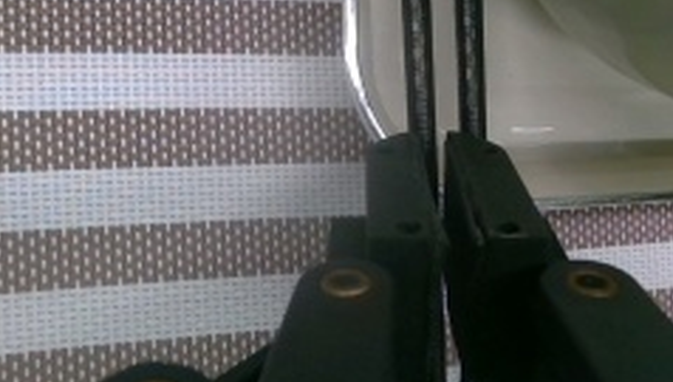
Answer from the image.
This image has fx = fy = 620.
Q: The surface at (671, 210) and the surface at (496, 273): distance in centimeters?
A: Roughly 9.6 cm
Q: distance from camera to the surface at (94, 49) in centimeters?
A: Roughly 12.0 cm
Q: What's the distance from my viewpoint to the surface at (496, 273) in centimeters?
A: Roughly 7.6 cm
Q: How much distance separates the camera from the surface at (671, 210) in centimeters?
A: Roughly 14.7 cm
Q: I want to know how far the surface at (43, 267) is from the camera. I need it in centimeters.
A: Roughly 12.0 cm
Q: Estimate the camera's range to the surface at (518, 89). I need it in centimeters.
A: Roughly 13.5 cm
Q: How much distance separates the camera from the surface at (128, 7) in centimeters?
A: Roughly 12.1 cm
